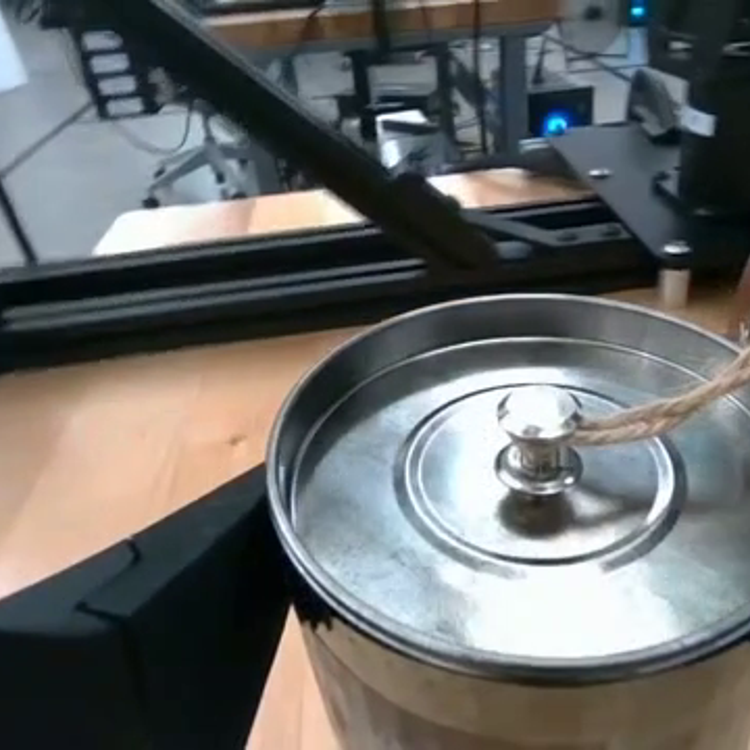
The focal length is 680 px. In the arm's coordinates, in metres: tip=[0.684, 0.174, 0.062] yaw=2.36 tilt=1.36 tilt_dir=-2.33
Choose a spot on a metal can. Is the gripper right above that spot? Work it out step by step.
Metal can: at (548, 584)
Going straight down, the gripper lands at: (543, 485)
Error right in the picture ~ 0.000 m
Error up in the picture ~ -0.027 m
Picture right, in the arm's axes = (cos(yaw), sin(yaw)) = (cos(2.36), sin(2.36)) = (-0.710, 0.704)
Picture up, in the arm's axes = (-sin(yaw), cos(yaw)) = (-0.704, -0.710)
Move = error right * picture right + error up * picture up = 0.000 * (-0.710, 0.704) + (-0.027) * (-0.704, -0.710) = (0.019, 0.019) m
Target = tip + move = (0.684, 0.174) + (0.019, 0.019) = (0.703, 0.193) m
Length of the move = sqrt(0.019**2 + 0.019**2) = 0.027 m
Lined up (within 0.02 m)? 0.027 >= 0.02, so no
